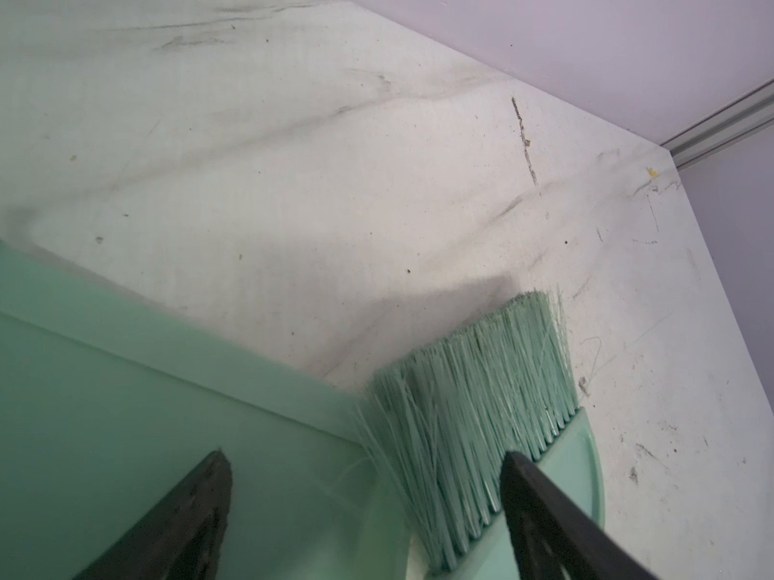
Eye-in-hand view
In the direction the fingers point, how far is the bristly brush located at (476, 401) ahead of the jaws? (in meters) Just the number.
0.034

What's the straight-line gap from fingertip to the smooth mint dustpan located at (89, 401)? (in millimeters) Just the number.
81

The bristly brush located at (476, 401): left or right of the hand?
right

